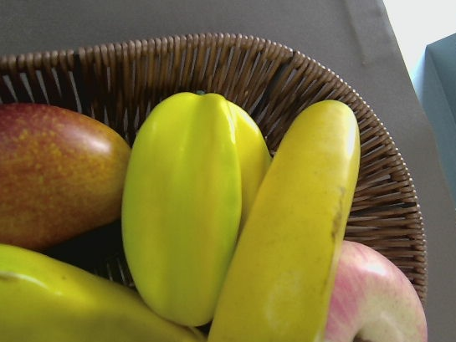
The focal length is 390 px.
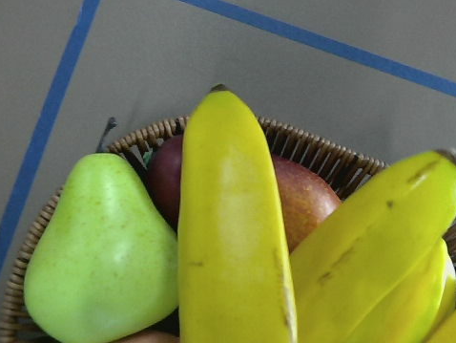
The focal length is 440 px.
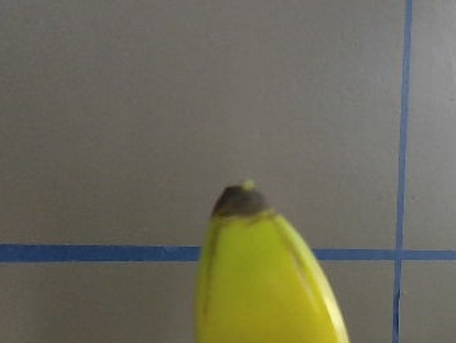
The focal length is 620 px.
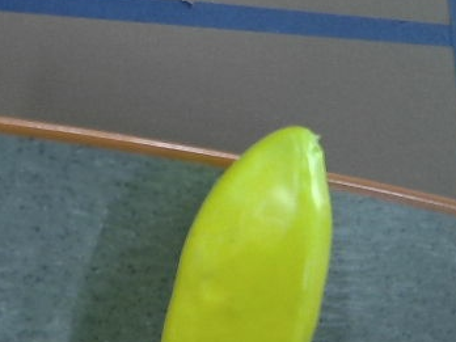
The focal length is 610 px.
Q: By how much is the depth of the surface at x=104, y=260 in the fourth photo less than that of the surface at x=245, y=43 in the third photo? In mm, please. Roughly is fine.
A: 318 mm
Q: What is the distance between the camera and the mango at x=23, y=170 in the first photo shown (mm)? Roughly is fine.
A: About 132 mm
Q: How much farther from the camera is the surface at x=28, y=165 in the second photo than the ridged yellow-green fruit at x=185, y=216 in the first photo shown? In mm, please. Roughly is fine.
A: 154 mm
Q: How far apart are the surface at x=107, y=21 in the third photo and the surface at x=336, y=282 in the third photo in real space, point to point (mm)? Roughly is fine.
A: About 283 mm
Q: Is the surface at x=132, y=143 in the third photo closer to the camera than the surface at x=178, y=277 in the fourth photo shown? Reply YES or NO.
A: NO
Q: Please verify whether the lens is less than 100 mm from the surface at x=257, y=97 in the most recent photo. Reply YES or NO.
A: NO
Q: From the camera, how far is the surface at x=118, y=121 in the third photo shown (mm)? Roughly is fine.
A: About 399 mm
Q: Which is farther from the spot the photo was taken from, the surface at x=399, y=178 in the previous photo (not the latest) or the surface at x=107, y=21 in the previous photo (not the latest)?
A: The surface at x=399, y=178 in the previous photo (not the latest)
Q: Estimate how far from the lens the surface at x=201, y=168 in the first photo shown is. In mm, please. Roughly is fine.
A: About 133 mm
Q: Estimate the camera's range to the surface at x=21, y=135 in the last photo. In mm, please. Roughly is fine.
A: About 135 mm
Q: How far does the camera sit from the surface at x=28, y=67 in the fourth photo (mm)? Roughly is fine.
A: About 199 mm
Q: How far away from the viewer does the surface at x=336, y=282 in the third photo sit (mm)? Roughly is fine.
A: About 529 mm
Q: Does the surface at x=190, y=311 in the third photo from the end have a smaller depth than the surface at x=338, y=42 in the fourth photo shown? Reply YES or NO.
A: YES
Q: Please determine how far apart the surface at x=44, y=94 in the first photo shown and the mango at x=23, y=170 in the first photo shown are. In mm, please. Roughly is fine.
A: About 46 mm
